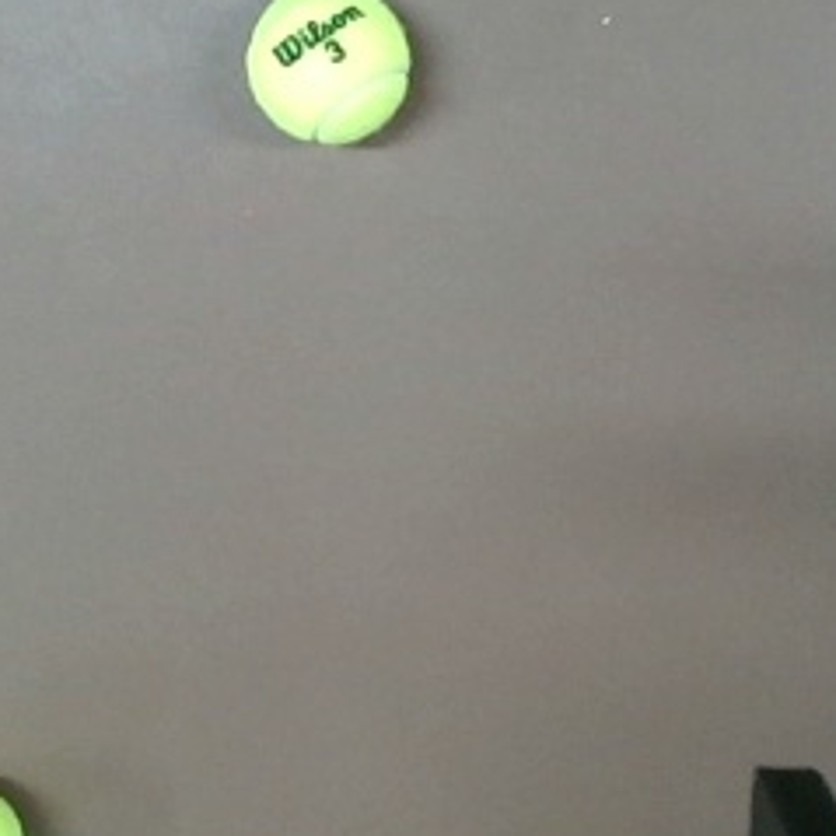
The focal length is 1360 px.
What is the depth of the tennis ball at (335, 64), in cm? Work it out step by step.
Physical span ≈ 6.6 cm
Endpoints: (250, 64), (411, 64)
Apparent span = 411 − 250 = 161 px
Depth = focal length × physical span / apparent span = 1360 × 6.6 / 161 = 55.8 cm
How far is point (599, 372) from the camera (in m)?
0.62
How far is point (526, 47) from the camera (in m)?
0.60
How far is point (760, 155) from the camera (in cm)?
60.6
